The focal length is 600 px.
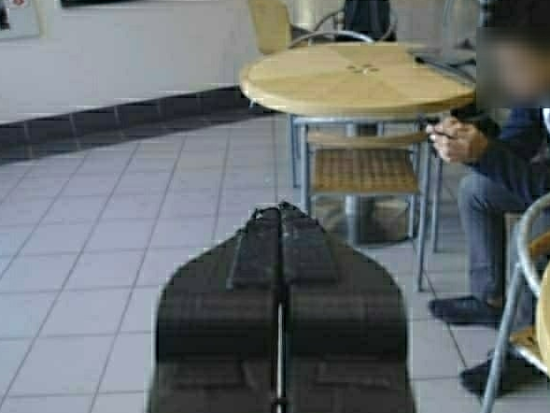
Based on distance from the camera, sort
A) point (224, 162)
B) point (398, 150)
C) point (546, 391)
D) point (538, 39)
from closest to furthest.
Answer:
1. point (538, 39)
2. point (546, 391)
3. point (398, 150)
4. point (224, 162)

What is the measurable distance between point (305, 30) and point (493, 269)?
2.114 m

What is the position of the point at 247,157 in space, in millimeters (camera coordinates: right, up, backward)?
(-132, 242, -2978)

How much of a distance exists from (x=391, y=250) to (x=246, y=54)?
5.558 feet

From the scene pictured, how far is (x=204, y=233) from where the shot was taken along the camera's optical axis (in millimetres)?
2399

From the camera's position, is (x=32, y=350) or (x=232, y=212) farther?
(x=232, y=212)

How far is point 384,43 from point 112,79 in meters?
1.562

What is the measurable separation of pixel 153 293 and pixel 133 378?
0.391 meters

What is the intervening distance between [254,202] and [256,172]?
10.90 inches

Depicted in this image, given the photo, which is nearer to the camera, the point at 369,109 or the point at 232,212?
the point at 369,109

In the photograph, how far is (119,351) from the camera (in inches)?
72.83

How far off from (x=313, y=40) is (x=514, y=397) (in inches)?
84.73

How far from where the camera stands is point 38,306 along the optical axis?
6.825 feet

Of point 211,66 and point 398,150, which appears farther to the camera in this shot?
point 211,66

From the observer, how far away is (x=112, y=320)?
6.485 ft

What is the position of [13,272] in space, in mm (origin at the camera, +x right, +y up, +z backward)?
(-962, -243, -2270)

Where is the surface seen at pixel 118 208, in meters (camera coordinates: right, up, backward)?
(-0.674, -0.010, -2.628)

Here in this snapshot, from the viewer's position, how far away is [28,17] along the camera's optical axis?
9.874 ft

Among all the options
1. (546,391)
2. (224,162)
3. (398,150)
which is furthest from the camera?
(224,162)

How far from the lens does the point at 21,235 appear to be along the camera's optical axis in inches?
98.03

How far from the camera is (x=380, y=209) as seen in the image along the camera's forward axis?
7.831ft

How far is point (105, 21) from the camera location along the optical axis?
311.2 centimetres

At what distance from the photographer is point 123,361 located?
5.950ft
